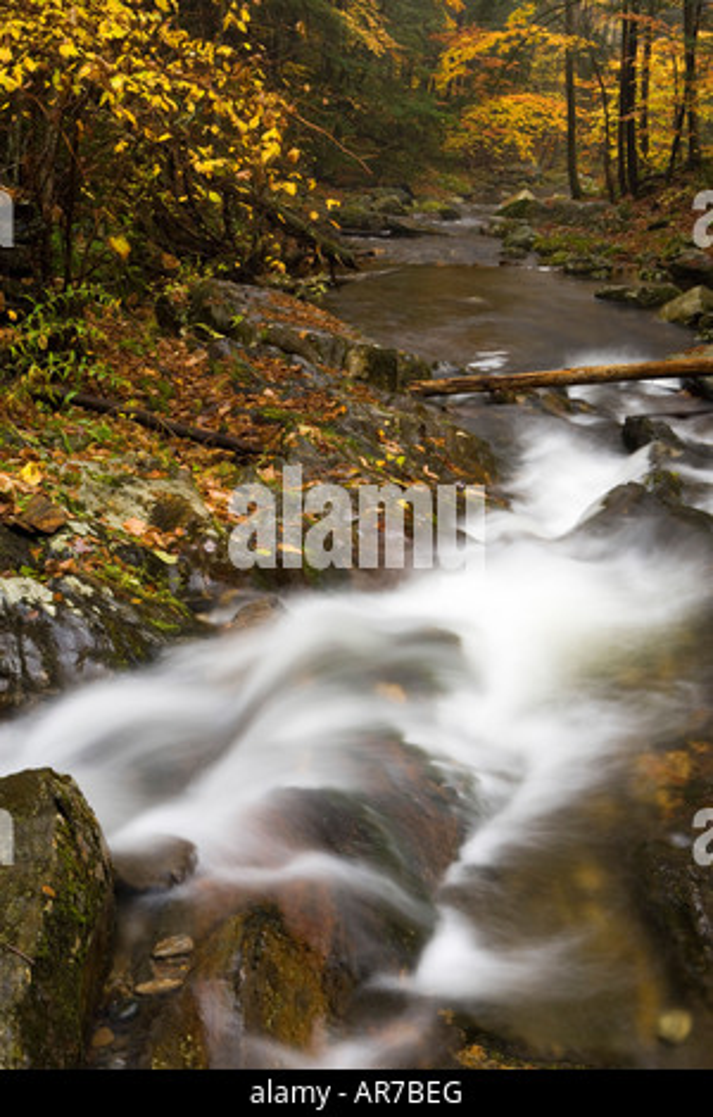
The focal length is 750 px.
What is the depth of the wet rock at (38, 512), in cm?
427.3
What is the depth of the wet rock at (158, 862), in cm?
291.6
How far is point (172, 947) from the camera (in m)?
2.561
